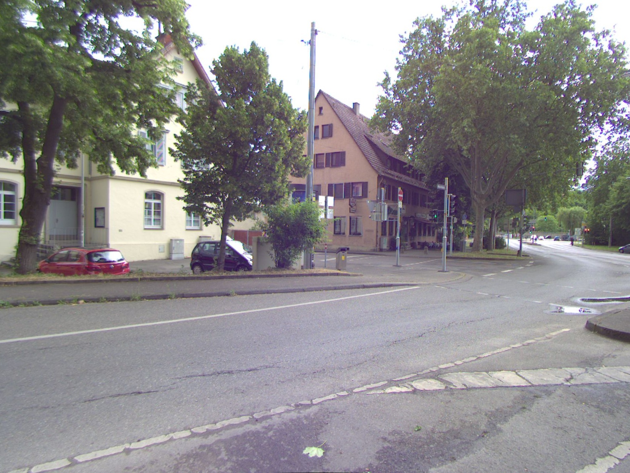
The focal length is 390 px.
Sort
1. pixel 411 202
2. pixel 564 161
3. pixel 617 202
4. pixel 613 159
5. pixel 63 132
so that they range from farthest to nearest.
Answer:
pixel 613 159
pixel 617 202
pixel 411 202
pixel 564 161
pixel 63 132

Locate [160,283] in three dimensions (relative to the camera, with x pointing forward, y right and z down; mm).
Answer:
(9435, -3732, 1098)

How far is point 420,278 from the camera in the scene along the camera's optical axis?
12.9 meters

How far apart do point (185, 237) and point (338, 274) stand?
15.7 metres

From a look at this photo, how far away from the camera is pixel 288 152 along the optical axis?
12.7m

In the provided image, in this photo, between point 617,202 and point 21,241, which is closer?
point 21,241

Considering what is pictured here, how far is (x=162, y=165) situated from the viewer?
77.7 feet

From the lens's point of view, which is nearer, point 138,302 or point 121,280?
point 138,302

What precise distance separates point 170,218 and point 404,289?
1786 centimetres

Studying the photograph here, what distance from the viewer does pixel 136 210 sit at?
74.1 feet

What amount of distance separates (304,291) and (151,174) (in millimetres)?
17061

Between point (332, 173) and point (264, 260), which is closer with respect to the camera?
point (264, 260)

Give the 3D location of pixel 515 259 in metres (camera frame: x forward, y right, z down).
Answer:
(25.47, 13.33, 1.45)

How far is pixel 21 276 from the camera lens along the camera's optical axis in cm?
931

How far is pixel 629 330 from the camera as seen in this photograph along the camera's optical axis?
19.5 ft

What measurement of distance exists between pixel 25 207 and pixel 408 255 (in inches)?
861

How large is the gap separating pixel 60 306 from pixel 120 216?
16.1m

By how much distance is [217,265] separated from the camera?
12719 millimetres

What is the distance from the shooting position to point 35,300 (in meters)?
7.55

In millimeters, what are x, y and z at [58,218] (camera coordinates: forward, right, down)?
(22557, -14724, -996)

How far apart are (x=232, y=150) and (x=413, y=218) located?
3340 cm

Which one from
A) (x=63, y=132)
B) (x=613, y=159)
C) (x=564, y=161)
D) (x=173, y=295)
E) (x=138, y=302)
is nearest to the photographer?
(x=138, y=302)

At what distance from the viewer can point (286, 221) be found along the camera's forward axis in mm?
13155
